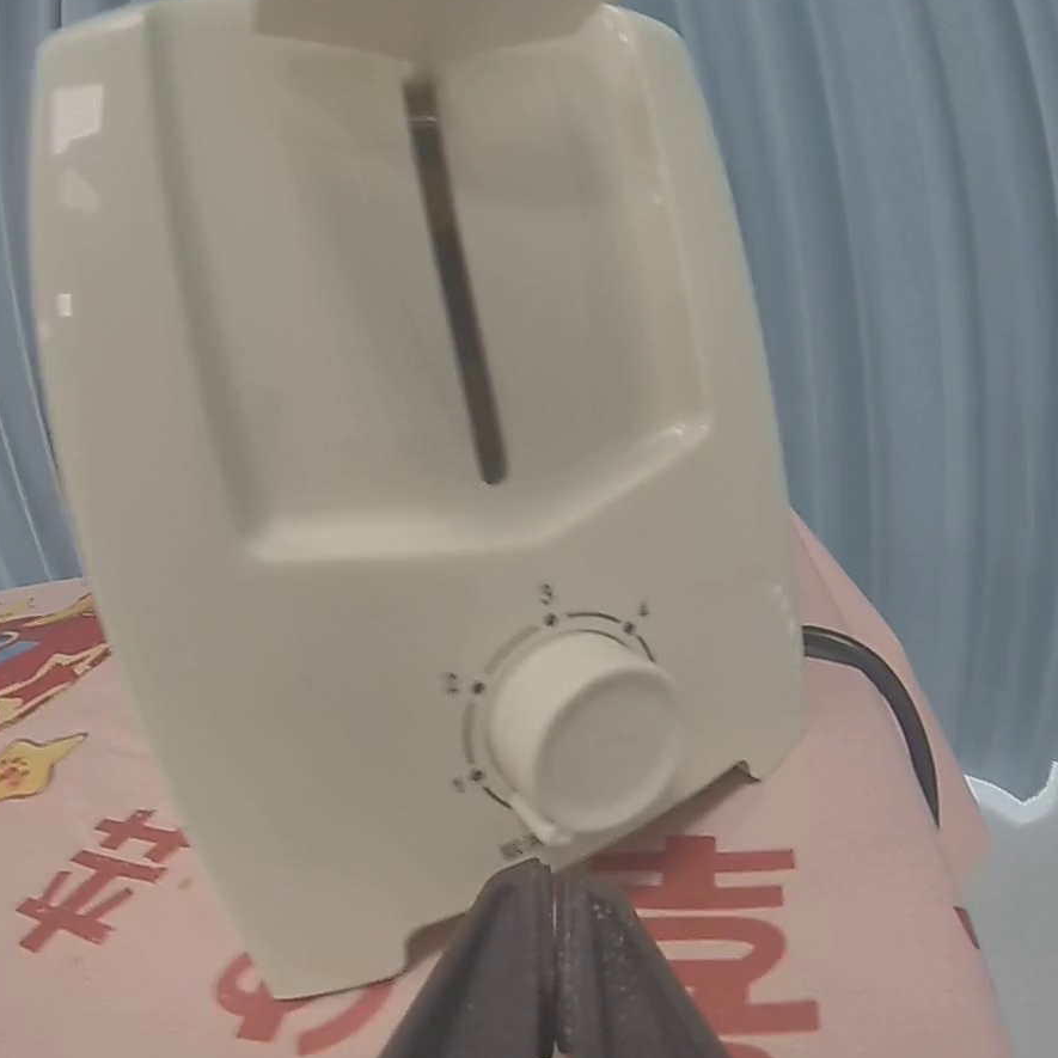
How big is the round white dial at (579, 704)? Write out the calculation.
Physical span ≈ 3.1 cm
Edges: (570, 633), (597, 832)
Apparent span = sqrt((597 - 570)^2 + (832 - 633)^2) = 201 px
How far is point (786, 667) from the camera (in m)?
0.129
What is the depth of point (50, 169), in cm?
5.8
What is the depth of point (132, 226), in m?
0.063
